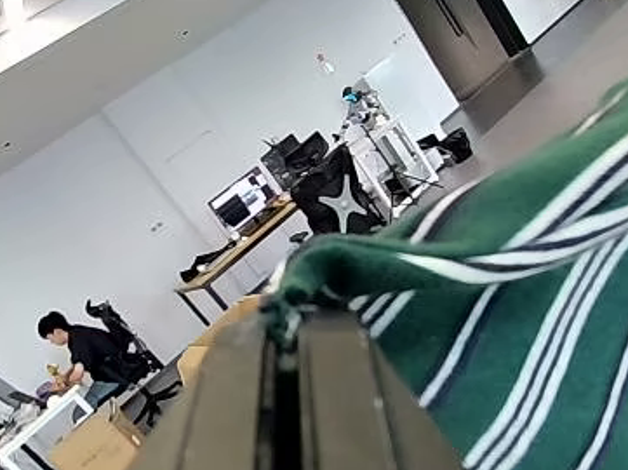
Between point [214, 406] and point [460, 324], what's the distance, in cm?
6.8 centimeters
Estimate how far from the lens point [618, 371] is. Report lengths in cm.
13.6 centimeters
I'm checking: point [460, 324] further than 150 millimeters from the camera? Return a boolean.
false
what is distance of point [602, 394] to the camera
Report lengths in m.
0.133 meters
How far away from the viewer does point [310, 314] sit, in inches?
3.4 inches
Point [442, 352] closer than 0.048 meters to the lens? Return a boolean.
false
